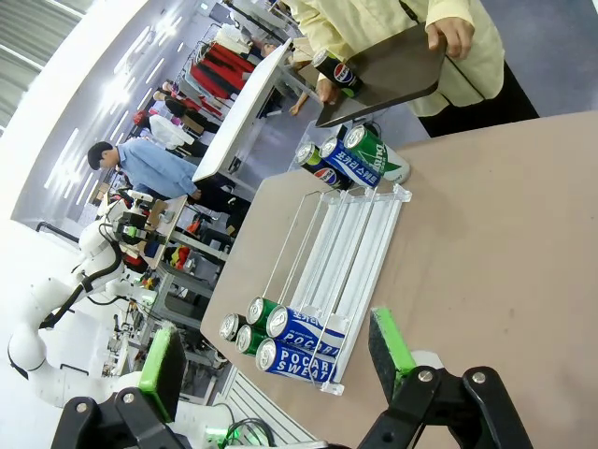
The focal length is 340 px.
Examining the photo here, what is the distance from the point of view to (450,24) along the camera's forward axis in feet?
1.469

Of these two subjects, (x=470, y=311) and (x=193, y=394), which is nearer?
(x=470, y=311)

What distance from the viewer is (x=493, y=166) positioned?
0.472m

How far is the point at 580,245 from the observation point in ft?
1.034

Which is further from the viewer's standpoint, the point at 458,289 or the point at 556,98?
the point at 556,98

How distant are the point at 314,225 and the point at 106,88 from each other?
13.556 ft

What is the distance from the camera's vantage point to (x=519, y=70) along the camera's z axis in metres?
1.508

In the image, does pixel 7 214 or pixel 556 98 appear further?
pixel 7 214

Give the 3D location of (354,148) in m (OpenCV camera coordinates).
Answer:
(0.099, -0.150, 0.590)

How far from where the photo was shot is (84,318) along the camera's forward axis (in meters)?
2.414

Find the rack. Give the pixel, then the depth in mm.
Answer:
(341, 235), 703 mm

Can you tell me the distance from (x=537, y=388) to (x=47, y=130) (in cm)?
445.8

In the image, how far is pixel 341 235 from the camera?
27.66 inches

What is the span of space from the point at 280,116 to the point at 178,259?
2.137 meters

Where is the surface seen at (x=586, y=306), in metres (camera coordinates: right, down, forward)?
(0.329, 0.085, 0.283)

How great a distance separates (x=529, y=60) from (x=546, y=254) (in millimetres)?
1822

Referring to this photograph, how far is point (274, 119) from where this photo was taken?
425.4 cm

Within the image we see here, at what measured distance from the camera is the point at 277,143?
3.737 m
